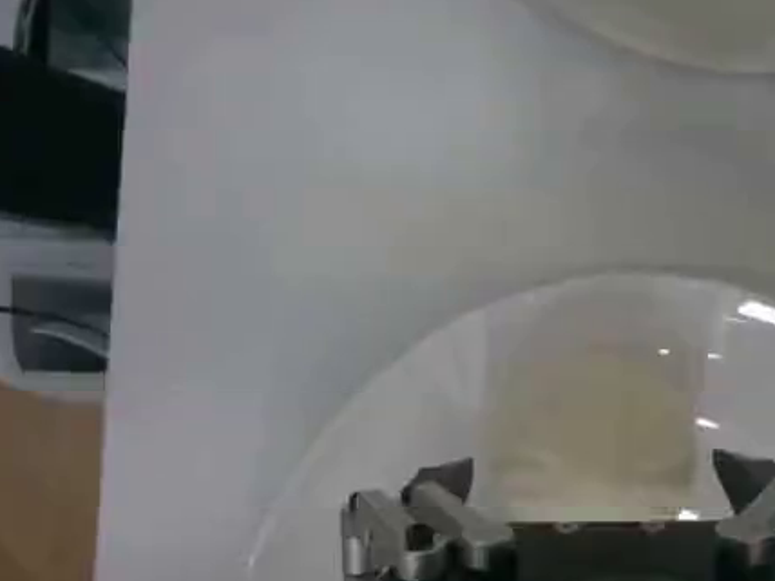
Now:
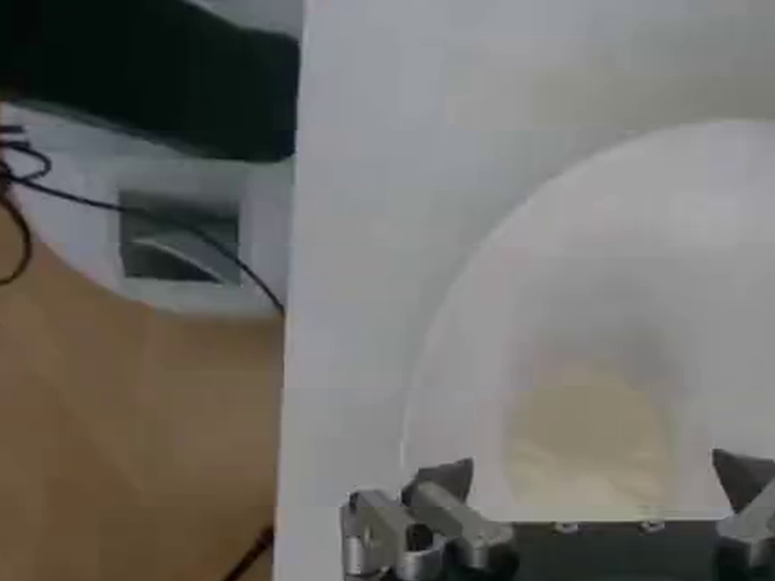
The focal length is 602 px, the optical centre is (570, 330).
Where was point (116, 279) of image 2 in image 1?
[13, 372]
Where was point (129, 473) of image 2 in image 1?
[35, 575]
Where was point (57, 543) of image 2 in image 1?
out of view
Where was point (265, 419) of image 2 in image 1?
hidden
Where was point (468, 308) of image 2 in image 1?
[313, 503]
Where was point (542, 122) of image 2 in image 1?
[407, 270]
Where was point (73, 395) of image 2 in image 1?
out of view
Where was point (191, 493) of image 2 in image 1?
out of view
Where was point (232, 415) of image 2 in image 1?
hidden
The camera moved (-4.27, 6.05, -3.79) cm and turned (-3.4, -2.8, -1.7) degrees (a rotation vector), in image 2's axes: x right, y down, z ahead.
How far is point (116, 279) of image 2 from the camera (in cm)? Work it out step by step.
In image 1: (13, 372)
Lens distortion: too large to triangulate
Depth ≈ 84.3 cm
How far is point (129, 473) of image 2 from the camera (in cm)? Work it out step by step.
In image 1: (35, 575)
Lens distortion: small
Without the rotation = (35, 575) rotated by (3.4, 2.8, 1.7) degrees = (90, 511)
Disparity in x = 90 - 129 = -39 px
Pixels from centre = 90 - 570 = -480 px
Depth = (focal length * move right - pixels from centre * move ahead) / disparity = (602 * (-4.27) - (-480) * (-3.79)) / (-39) = (-2570.54 - 1819.2) / (-39) = -4389.74 / (-39) = 112.6 cm
